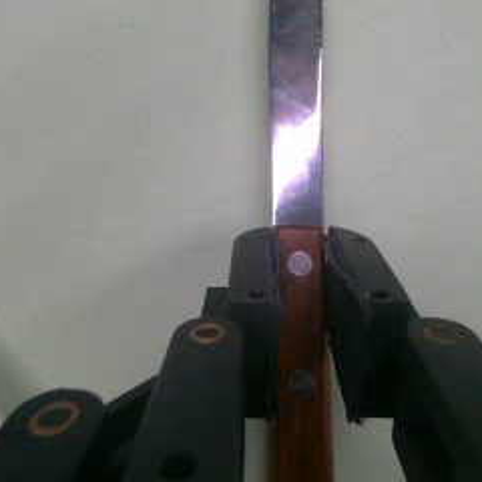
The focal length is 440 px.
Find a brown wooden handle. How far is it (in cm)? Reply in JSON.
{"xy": [298, 340], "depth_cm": 9.1}
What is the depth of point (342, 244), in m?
0.09
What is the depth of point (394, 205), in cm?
12.4
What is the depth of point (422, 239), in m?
0.12
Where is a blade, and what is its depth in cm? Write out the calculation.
Location: (296, 129)
Edge pixels: (270, 113), (320, 113)
Span in pixels = 320 − 270 = 50 px
Actual span ≈ 1.2 cm
Distance = focal length × actual span ÷ span in pixels = 440 × 1.2 ÷ 50 = 10.6 cm
